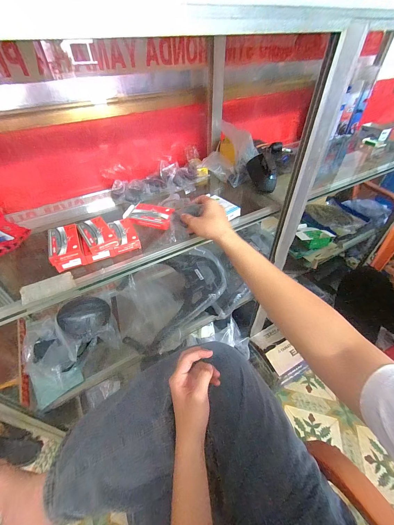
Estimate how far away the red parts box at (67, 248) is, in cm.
47.8
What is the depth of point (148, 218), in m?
0.549
